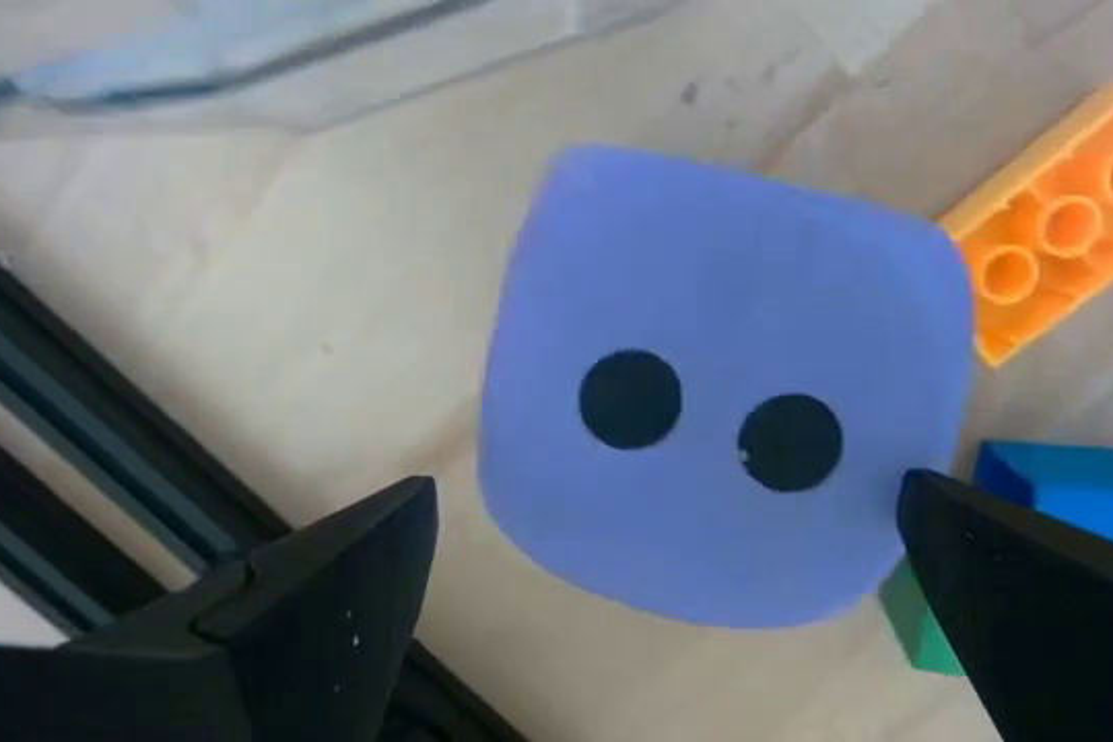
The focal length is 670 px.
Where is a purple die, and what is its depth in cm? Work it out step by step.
Pixel: (732, 353)
Edges: (492, 347), (951, 449)
Size in pixels = sqrt((951 - 492)**2 + (449 - 347)**2) = 470 px
Real size ~ 7.7 cm
Depth = focal length * real size / size in pixels = 670 * 7.7 / 470 = 11.0 cm
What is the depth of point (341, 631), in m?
0.076
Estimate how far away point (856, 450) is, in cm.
10.7
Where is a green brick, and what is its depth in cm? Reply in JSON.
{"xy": [920, 635], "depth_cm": 16.9}
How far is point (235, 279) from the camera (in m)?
0.197
